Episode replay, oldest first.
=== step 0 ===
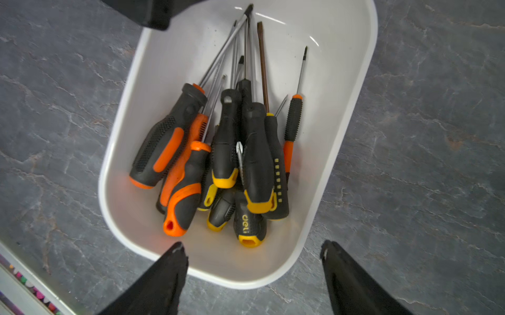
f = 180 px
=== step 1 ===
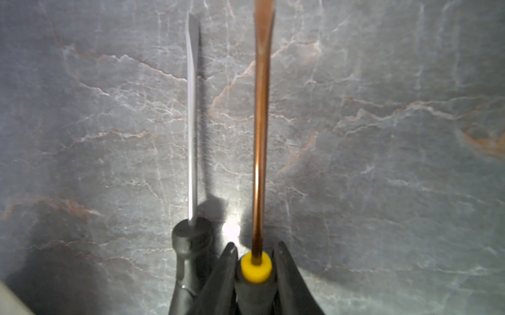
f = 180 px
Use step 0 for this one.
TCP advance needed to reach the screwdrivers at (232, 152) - 0.080 metres
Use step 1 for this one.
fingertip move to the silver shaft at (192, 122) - 0.033 metres left, 0.059 metres up, 0.030 metres forward
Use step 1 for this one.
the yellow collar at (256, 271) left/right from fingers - 0.001 metres right
